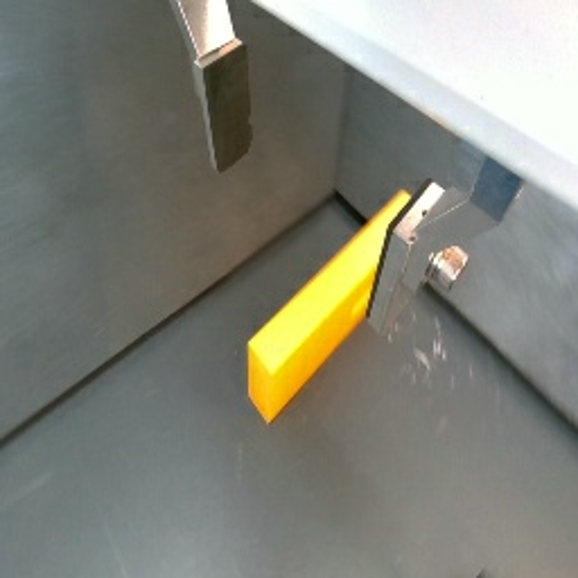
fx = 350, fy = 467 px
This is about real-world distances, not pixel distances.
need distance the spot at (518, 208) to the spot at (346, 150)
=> 141 mm
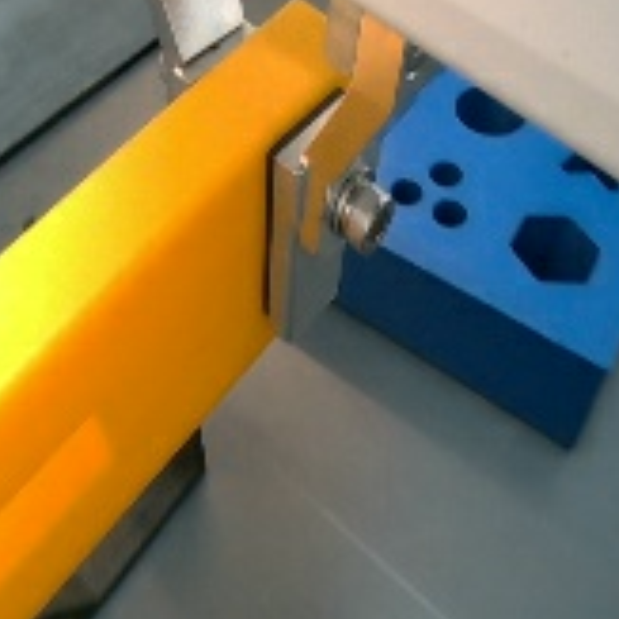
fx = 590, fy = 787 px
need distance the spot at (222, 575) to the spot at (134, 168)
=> 199 mm
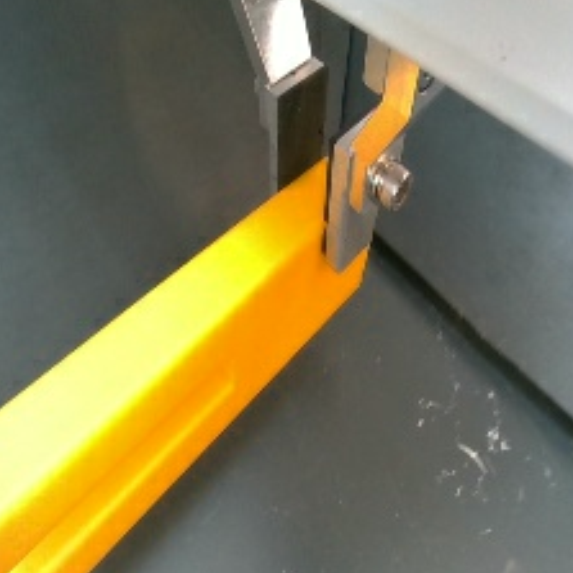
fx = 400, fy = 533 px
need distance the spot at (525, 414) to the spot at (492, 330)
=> 35 mm
